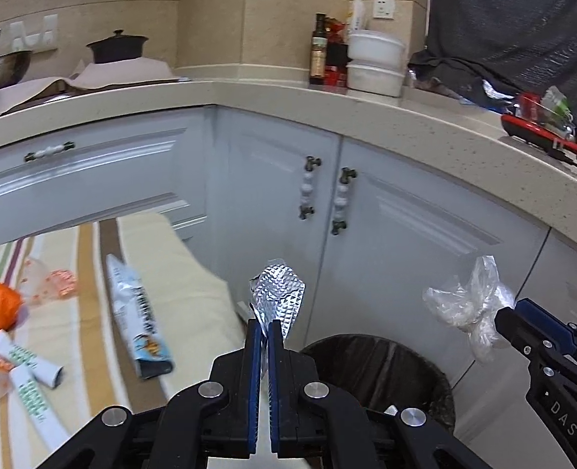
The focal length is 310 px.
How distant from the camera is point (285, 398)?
7.7 centimetres

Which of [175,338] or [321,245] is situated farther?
[321,245]

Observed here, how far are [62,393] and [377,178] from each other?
0.464 meters

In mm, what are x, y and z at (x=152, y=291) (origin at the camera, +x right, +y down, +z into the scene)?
(-134, 55, 282)

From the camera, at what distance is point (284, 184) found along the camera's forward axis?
614 mm

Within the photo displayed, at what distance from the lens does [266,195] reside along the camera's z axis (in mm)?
666

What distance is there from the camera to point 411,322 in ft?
1.521

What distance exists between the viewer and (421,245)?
0.420m

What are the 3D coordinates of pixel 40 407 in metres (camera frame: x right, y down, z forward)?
(-0.174, 0.121, 0.140)

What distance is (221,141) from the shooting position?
0.751m

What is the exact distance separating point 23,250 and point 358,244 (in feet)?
1.722

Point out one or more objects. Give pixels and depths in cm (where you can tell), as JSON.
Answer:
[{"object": "clear bag", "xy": [466, 304]}, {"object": "orange wrapper", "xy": [0, 313]}, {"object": "blue-white snack bag", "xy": [141, 326], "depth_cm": 20.9}, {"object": "black-lined trash bin", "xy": [389, 371], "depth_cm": 45.9}, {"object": "crumpled silver foil wrapper", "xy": [277, 296], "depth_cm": 15.4}]

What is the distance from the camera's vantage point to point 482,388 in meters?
0.371

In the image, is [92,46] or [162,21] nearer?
[92,46]

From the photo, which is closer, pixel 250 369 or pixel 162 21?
pixel 250 369

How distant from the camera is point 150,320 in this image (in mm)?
221

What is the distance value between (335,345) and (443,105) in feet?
2.430

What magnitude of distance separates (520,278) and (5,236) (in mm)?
933
